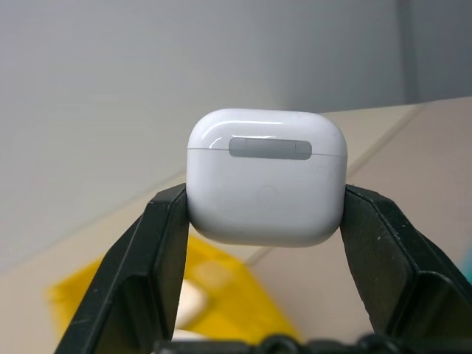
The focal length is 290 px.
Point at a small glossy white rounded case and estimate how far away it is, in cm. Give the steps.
Location: (266, 169)
Edge pixels: (187, 174), (344, 181)
Apparent size = sqrt((344 - 187)^2 + (181 - 174)^2) = 157 px
Physical size: about 4.8 cm
Distance from the camera = focal length * physical size / apparent size = 290 * 4.8 / 157 = 8.9 cm
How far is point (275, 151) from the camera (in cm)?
8.6
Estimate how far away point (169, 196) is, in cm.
8.8
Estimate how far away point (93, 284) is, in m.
0.060
